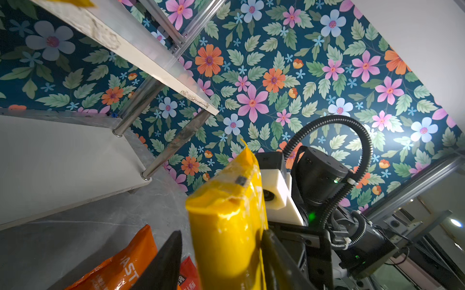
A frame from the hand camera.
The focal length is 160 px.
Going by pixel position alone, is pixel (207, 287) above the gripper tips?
No.
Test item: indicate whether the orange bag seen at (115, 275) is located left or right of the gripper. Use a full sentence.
With respect to the fingers, the orange bag seen at (115, 275) is located on the left.
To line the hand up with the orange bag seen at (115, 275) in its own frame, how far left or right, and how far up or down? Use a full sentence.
To center the orange bag seen at (115, 275) on the tool axis, the gripper moves 7.4 inches left and 8.9 inches down.
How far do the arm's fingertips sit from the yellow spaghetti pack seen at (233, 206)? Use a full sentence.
Measured from the fingertips, the yellow spaghetti pack seen at (233, 206) is 1.6 inches away.
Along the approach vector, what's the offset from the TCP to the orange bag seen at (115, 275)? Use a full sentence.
Along where the gripper points, the separation between its tips and the orange bag seen at (115, 275) is 3.6 inches.
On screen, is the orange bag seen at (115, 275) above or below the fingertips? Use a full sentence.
In the photo, the orange bag seen at (115, 275) is below the fingertips.
